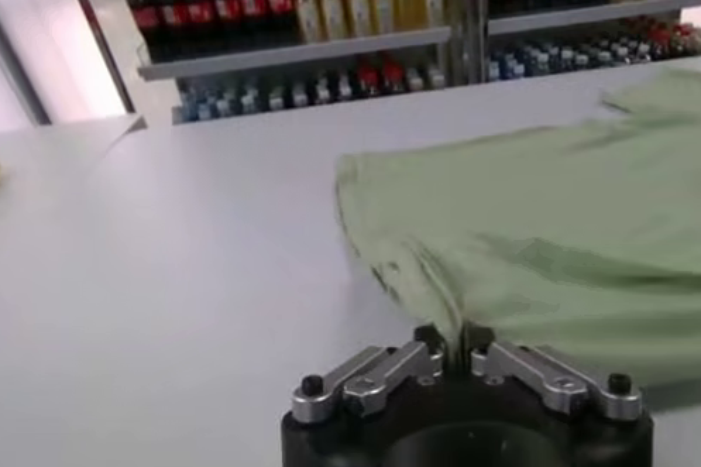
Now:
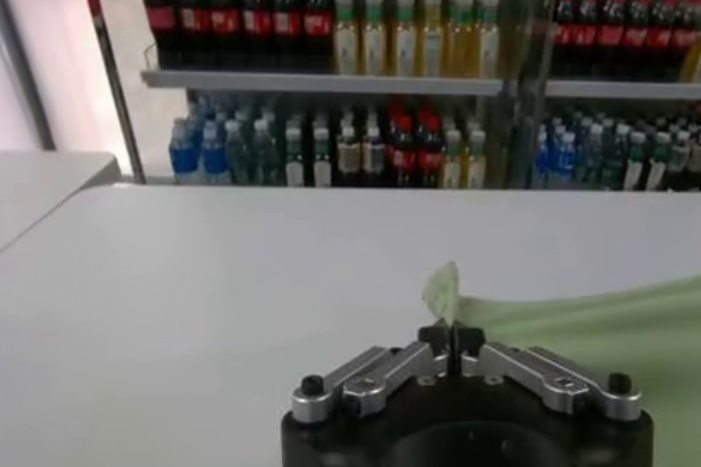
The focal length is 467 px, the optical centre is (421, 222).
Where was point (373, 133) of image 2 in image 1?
[346, 92]
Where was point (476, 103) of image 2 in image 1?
[437, 54]
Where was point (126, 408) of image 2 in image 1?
[191, 218]
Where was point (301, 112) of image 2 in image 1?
[280, 84]
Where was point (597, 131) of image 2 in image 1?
[543, 60]
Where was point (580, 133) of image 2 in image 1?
[530, 63]
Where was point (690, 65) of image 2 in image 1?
out of view
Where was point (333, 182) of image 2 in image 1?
hidden
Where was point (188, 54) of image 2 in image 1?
[174, 47]
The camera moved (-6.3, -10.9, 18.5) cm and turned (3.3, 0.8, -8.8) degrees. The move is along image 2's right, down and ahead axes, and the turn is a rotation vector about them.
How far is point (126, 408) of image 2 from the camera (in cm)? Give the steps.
Same point in image 1: (191, 218)
Lens distortion: small
Corrected for the turn = (191, 218) rotated by (-3.3, -0.8, 8.8) degrees = (184, 209)
Parallax in y = 209 - 408 = -199 px
Pixels from centre = 209 - 222 = -13 px
Depth = (focal length * move down - pixels from centre * move ahead) / parallax = (467 * (-10.9) - (-13) * 18.5) / (-199) = (-5090.3 - (-240.5)) / (-199) = -4849.8 / (-199) = 24.4 cm
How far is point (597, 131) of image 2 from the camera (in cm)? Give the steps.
Same point in image 1: (543, 60)
Lens distortion: small
Corrected for the turn = (543, 60) rotated by (-3.3, -0.8, 8.8) degrees = (555, 110)
Parallax in x = 555 - 597 = -42 px
Pixels from centre = 555 - 421 = 134 px
Depth = (focal length * move right - pixels from centre * move ahead) / parallax = (467 * (-6.3) - 134 * 18.5) / (-42) = (-2942.1 - 2479) / (-42) = -5421.1 / (-42) = 129.1 cm
